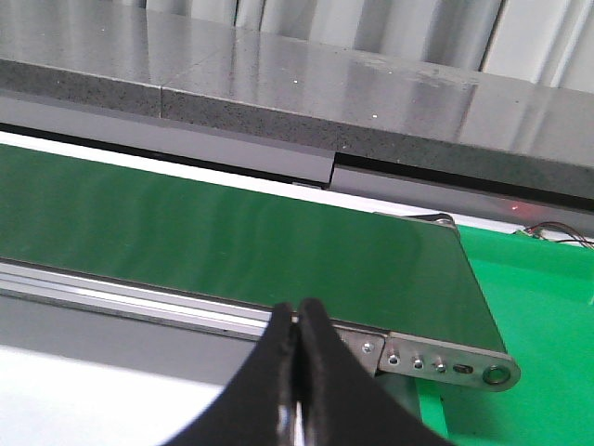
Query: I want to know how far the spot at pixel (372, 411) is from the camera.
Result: That's 68 mm.
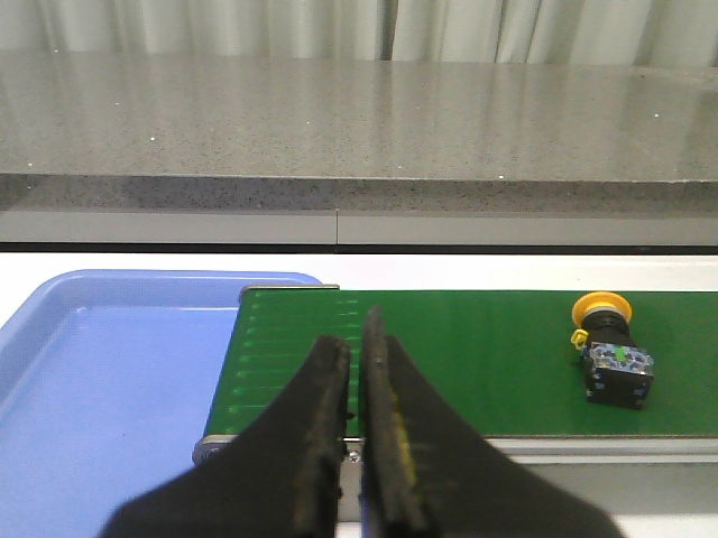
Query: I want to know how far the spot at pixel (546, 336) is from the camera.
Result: That's 396 mm.
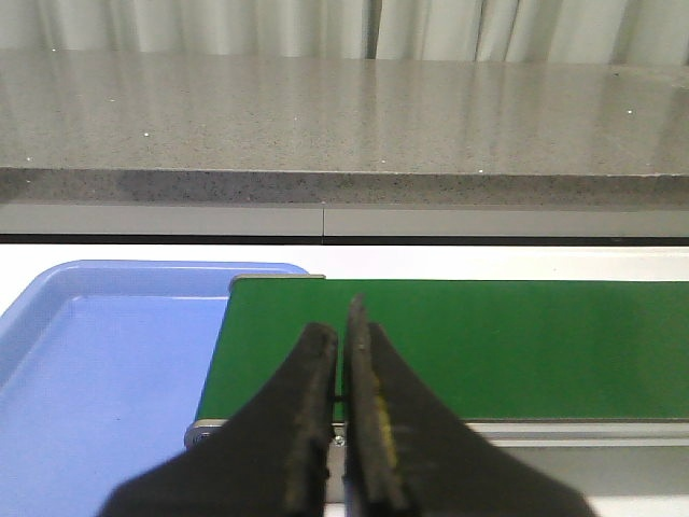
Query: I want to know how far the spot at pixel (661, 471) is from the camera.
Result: That's 344 mm.
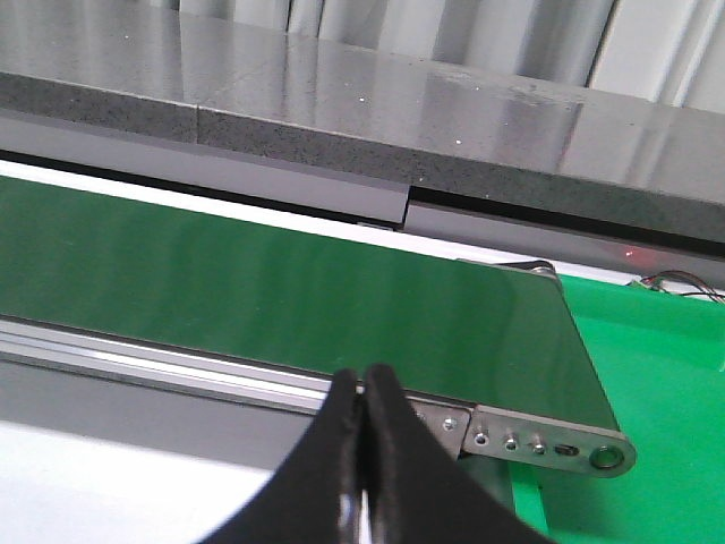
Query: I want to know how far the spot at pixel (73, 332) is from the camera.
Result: That's 280 mm.
